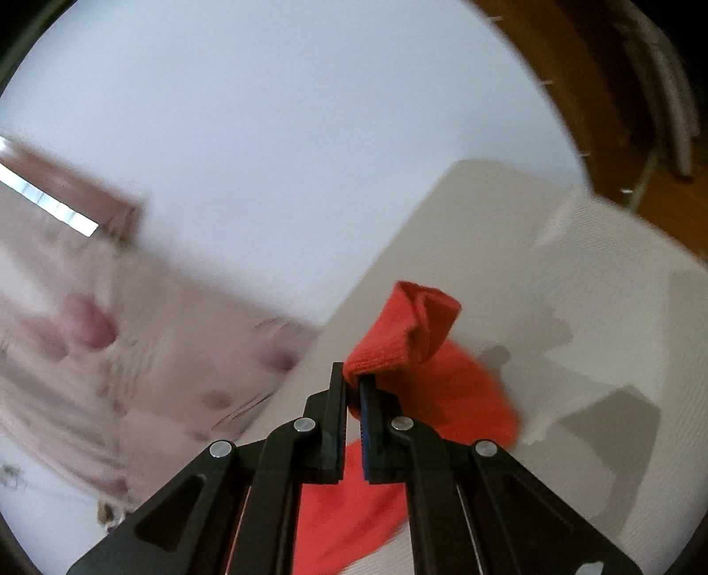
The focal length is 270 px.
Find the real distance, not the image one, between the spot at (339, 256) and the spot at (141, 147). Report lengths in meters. About 0.304 m.
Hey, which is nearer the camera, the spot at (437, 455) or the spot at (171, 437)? The spot at (437, 455) sits closer.
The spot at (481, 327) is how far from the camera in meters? About 0.199 m.
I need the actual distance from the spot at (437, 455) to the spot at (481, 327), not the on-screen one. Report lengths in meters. Around 0.160 m, point to point.
